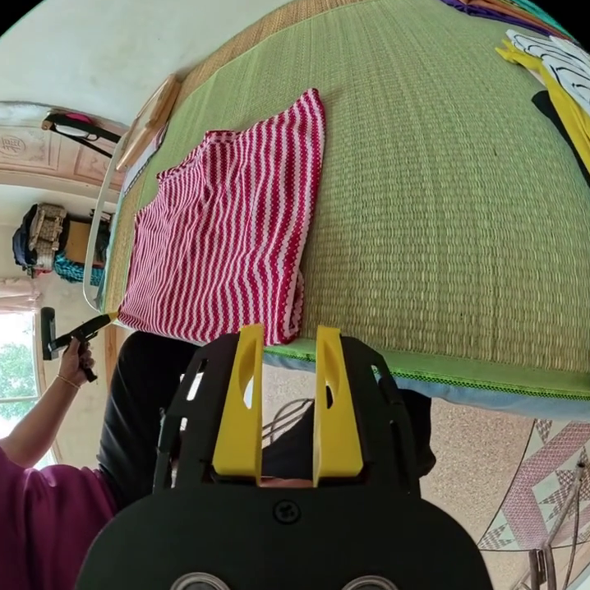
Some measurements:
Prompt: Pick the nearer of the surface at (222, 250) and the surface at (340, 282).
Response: surface at (340, 282)

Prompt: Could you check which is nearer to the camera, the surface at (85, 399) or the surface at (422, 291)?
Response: surface at (422, 291)

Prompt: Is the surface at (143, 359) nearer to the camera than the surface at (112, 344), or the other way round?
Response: surface at (143, 359)

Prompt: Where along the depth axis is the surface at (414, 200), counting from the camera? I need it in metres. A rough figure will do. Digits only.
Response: 0.19

